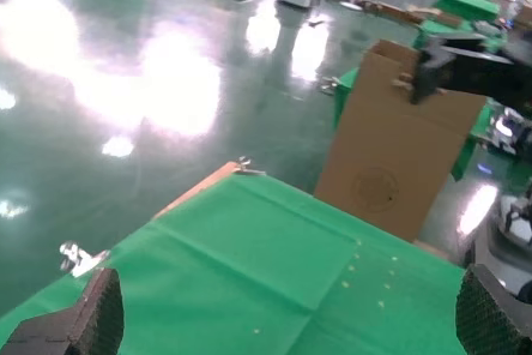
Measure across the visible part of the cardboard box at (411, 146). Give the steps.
True size ≈ 42.4 cm
Edge pixels: (343, 112), (451, 166)
Apparent size = √((451 − 343)² + (166 − 112)²) = 121 px
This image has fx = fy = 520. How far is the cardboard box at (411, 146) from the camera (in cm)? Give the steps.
Depth = focal length × true size ÷ apparent size = 520 × 42.4 ÷ 121 = 182.2 cm
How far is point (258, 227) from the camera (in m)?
1.048
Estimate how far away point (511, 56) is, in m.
0.340
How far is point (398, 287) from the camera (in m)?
1.017
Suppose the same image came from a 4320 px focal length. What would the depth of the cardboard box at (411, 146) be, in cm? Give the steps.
Depth = focal length × true size ÷ apparent size = 4320 × 42.4 ÷ 121 = 1513.8 cm
